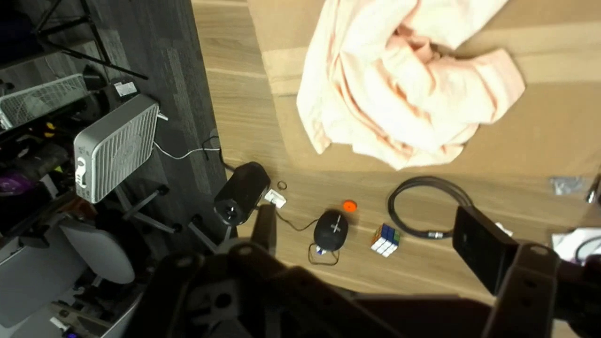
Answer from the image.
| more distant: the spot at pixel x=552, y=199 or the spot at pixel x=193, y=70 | the spot at pixel x=193, y=70 |
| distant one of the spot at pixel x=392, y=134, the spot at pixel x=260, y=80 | the spot at pixel x=260, y=80 |
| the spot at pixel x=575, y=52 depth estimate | 15.6 inches |
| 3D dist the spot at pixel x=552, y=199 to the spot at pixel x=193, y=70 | 73.5 inches |
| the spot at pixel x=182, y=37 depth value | 76.5 inches |
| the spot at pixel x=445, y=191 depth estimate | 36.1 inches |
